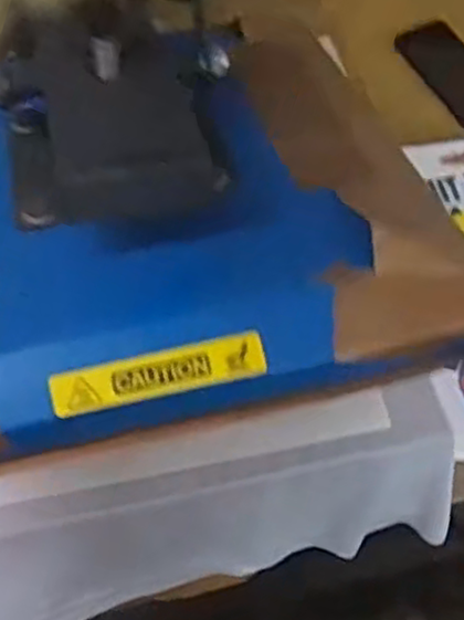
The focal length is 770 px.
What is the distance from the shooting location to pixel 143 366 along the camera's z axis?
39.2cm

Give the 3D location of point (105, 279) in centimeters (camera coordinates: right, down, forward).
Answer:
(-7.3, -1.8, 44.2)

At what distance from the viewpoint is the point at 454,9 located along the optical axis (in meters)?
1.048

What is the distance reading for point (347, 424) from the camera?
577mm

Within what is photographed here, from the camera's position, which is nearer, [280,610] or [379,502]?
[379,502]

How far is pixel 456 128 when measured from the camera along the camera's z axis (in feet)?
3.095

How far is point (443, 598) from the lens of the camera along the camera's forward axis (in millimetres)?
1500

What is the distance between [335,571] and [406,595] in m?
0.140

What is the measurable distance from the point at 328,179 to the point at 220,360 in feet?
0.452

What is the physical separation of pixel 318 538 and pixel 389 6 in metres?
0.709

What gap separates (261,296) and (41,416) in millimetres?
137

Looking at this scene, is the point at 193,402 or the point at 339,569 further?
the point at 339,569

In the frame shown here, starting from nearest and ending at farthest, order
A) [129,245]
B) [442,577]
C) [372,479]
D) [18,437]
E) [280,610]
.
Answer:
1. [18,437]
2. [129,245]
3. [372,479]
4. [280,610]
5. [442,577]

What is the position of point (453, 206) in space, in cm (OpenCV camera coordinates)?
(24.4, -11.4, 87.2)

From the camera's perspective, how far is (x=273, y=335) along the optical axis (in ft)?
1.367

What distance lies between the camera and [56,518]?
553 mm

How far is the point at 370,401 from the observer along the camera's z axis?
575mm

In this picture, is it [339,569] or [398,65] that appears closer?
[398,65]

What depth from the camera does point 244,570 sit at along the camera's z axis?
72.0cm

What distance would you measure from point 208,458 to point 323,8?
2.293 ft

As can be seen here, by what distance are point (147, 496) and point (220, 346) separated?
0.686ft

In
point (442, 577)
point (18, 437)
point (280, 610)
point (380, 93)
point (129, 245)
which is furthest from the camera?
point (442, 577)

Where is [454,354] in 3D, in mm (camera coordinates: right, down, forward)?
(120, 24, 424)
